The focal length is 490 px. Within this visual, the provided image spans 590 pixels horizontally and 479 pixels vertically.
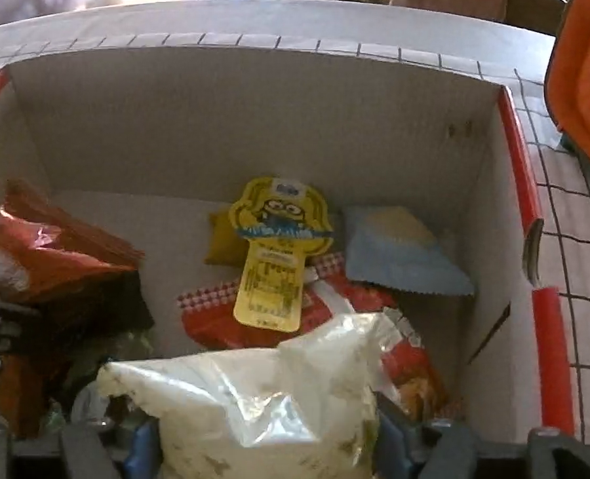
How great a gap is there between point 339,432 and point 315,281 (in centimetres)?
10.4

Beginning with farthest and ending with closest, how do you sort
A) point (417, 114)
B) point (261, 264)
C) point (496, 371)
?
point (417, 114), point (261, 264), point (496, 371)

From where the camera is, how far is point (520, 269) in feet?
0.518

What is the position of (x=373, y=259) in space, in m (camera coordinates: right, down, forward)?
(0.037, 0.009, 0.225)

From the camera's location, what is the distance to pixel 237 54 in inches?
9.13

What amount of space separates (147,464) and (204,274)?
18.1 centimetres

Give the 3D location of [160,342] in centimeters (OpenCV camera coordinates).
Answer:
(-7.0, 5.3, 24.3)

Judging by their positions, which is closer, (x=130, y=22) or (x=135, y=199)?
(x=135, y=199)

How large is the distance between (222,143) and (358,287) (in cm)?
11.8

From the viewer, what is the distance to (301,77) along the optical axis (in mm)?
235

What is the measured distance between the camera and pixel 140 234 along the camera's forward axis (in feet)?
0.949

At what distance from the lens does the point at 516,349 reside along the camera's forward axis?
14.9 centimetres

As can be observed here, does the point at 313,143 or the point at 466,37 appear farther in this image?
the point at 466,37

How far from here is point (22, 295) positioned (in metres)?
0.165

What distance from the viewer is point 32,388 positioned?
182 mm

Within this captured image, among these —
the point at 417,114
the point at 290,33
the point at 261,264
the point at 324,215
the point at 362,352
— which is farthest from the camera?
the point at 290,33

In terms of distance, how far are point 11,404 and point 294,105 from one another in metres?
0.197

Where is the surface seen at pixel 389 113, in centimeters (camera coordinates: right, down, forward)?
(4.8, -6.4, 23.9)

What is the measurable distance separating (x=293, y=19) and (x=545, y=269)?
35.6 cm

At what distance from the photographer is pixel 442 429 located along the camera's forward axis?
0.093 m

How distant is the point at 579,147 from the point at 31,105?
0.383 meters

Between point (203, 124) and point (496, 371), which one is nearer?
point (496, 371)

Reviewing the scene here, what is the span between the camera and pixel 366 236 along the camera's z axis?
0.784 feet
